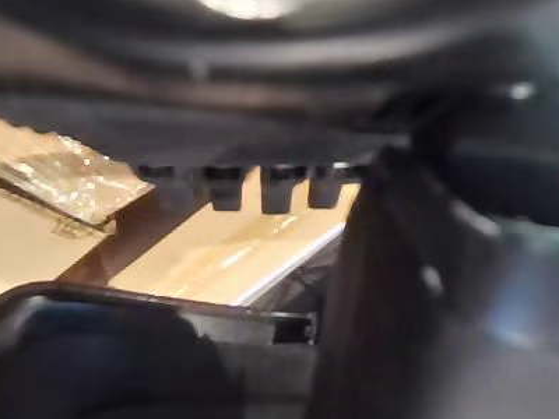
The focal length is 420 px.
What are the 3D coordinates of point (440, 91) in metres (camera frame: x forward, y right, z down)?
(0.056, 0.021, -0.015)

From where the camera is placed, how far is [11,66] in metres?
0.05

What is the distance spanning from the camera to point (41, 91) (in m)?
0.05

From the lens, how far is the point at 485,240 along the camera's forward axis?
0.151 ft

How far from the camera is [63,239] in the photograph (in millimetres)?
287

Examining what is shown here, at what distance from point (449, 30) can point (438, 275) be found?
0.03 m

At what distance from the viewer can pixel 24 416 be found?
120 mm

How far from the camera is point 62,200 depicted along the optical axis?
25.4 centimetres

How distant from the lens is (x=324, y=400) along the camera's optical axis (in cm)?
6.6

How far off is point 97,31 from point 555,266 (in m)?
0.06

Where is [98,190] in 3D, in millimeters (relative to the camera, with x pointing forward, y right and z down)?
(262, -115, -11)

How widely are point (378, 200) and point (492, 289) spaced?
19 millimetres

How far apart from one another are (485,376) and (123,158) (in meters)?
0.07

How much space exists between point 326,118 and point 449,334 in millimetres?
32

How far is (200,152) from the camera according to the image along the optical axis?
0.07 m

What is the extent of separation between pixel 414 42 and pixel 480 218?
2.2 centimetres

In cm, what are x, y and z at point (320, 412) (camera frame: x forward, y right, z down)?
(6.7, 0.7, 3.3)

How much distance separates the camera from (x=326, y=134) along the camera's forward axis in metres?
0.06
